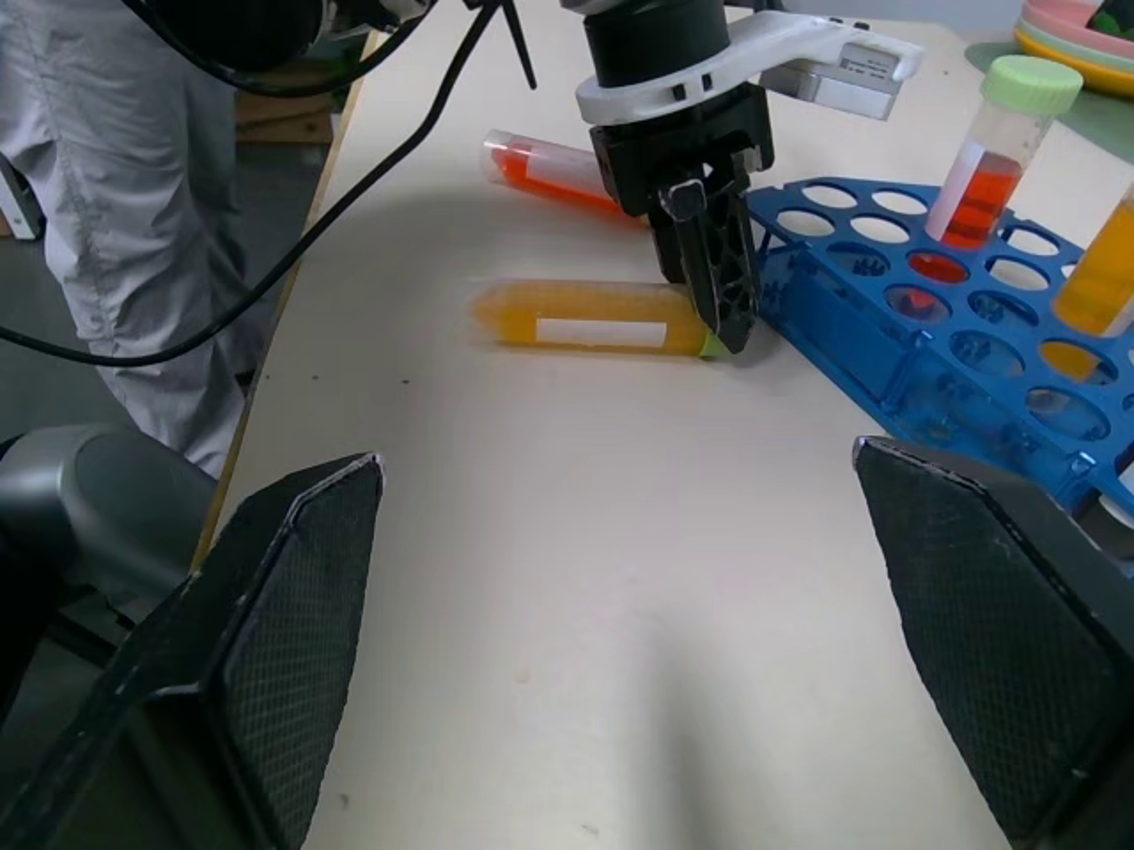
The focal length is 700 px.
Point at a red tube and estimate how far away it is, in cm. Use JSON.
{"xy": [548, 172], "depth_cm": 38.5}
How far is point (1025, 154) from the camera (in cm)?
28.1
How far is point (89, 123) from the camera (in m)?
0.79
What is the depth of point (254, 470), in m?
0.26
